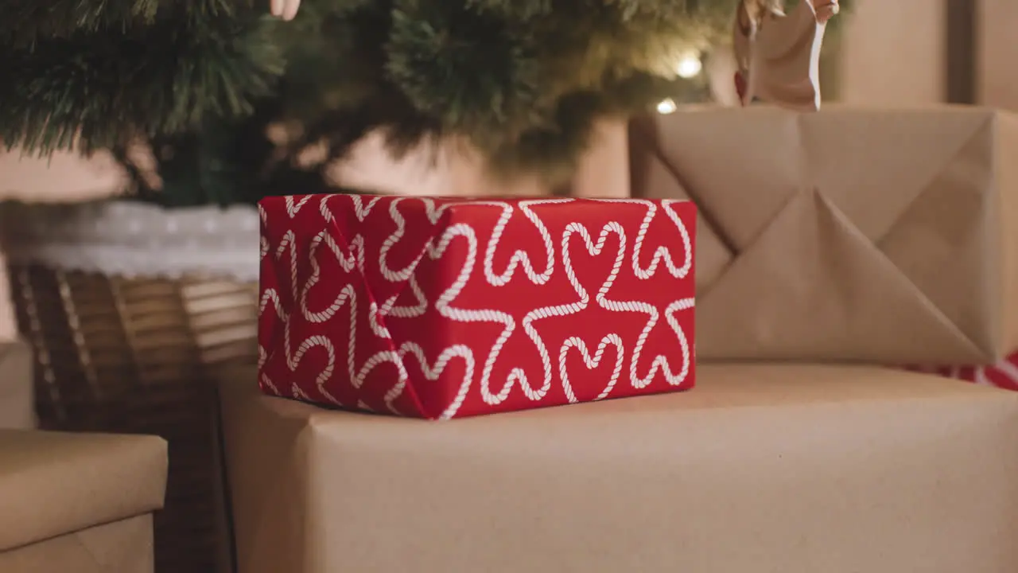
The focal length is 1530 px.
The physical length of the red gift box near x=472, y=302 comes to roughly 22.0 centimetres.
